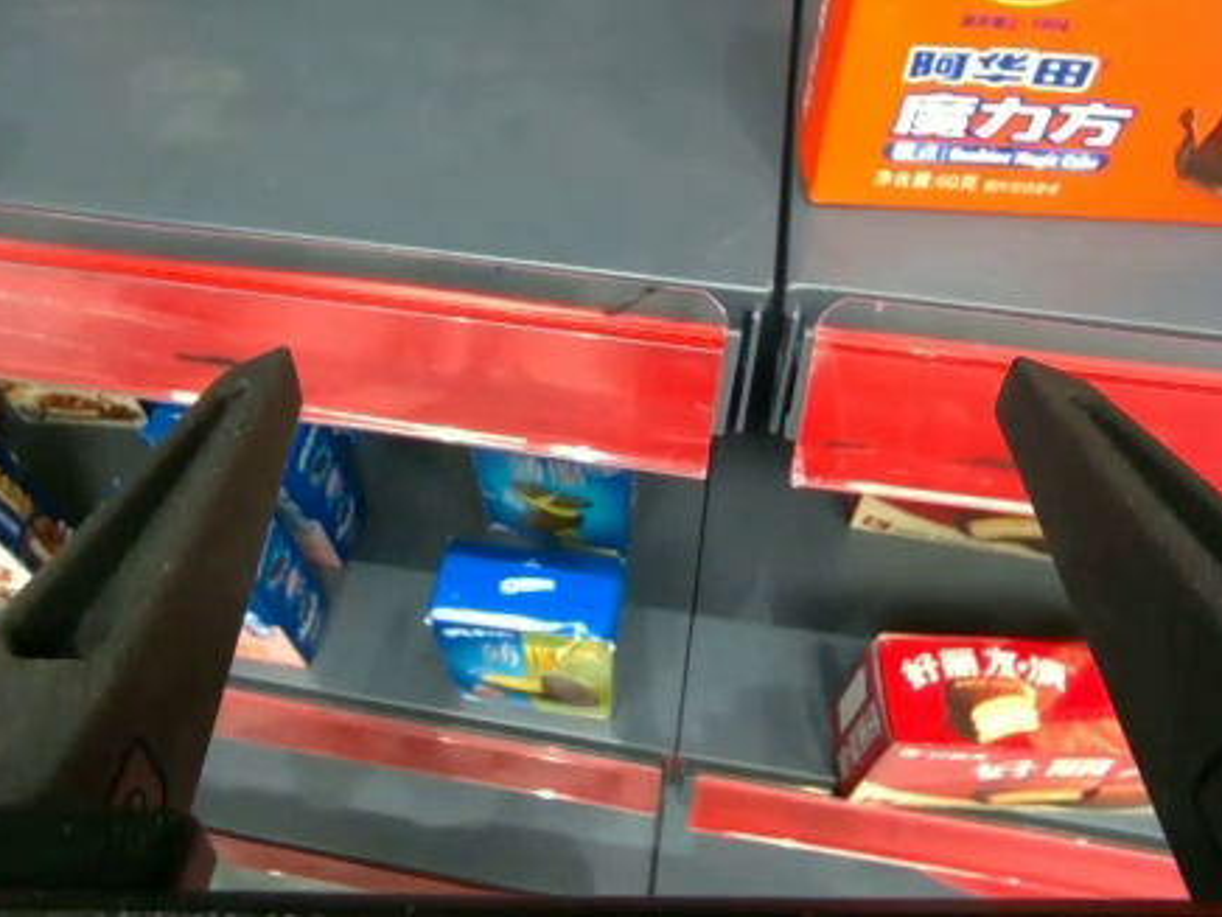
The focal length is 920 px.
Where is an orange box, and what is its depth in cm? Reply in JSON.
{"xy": [1142, 49], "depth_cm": 19.1}
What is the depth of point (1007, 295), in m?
0.22
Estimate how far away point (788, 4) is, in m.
0.28
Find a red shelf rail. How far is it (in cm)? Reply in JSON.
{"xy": [203, 301], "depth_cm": 23.1}
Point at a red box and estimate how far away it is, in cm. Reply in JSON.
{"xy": [987, 708], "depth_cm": 48.1}
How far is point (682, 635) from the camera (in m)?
0.62
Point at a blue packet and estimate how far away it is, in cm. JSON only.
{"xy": [525, 621], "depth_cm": 48.8}
